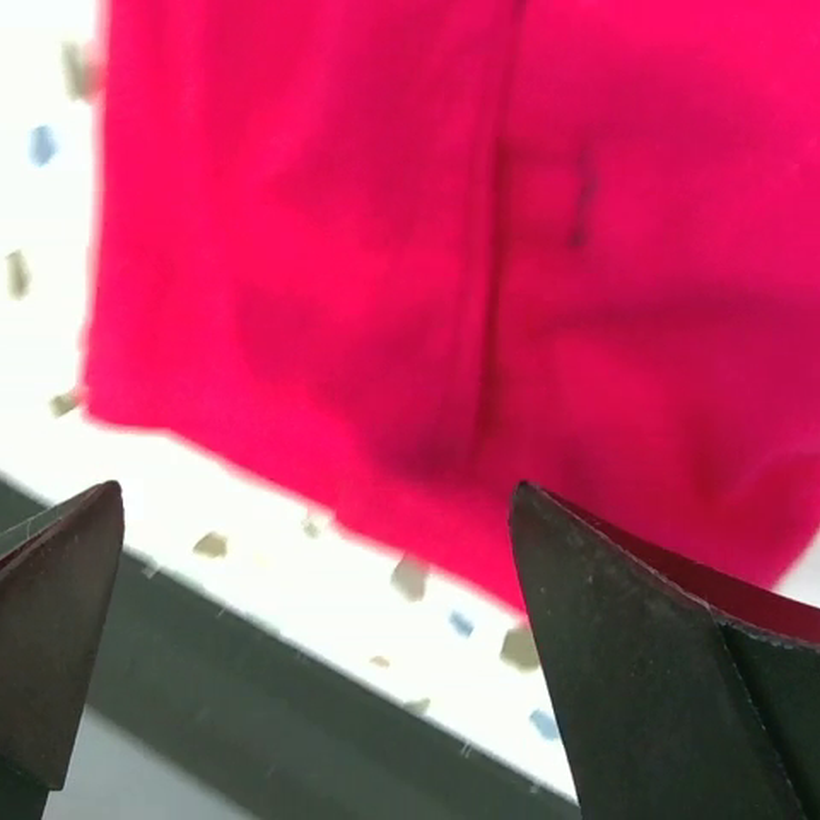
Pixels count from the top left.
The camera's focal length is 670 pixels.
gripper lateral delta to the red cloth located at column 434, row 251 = Right by 2.8 centimetres.
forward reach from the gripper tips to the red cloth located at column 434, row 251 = 5.0 centimetres.
